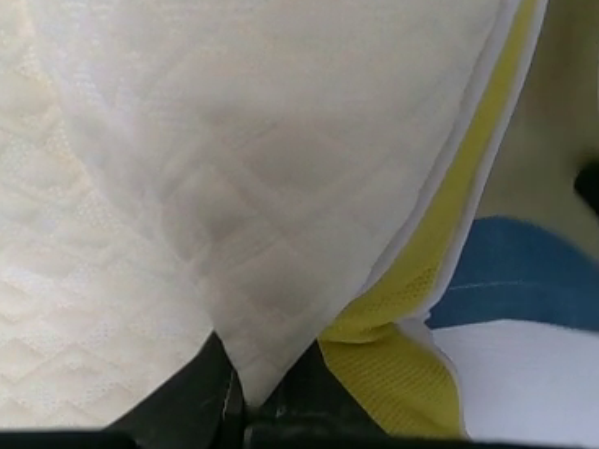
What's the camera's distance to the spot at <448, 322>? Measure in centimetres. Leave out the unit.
29.6
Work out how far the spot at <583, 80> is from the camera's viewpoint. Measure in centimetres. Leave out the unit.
23.2
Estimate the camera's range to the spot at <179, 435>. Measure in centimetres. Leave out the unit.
7.6
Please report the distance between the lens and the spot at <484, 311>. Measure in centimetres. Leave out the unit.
29.2
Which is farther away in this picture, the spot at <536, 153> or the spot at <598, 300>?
spot at <598, 300>
